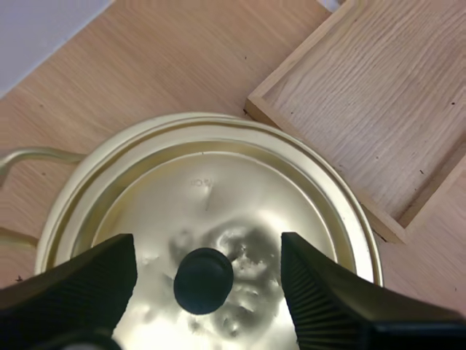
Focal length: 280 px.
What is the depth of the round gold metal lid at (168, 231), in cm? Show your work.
True size ≈ 17.1 cm
Edge pixels: (44, 231), (370, 231)
Size in the image = 370 − 44 = 326 px
Distance = focal length × true size ÷ size in the image = 280 × 17.1 ÷ 326 = 14.7 cm
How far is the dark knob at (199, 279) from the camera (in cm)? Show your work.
True size ≈ 2.3 cm
Edge pixels: (177, 272), (229, 290)
Size in the image = √((229 − 177)² + (290 − 272)²) = 55 px
Distance = focal length × true size ÷ size in the image = 280 × 2.3 ÷ 55 = 11.7 cm
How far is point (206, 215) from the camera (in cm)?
15.1
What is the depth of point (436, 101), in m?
0.240
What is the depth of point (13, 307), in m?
0.061
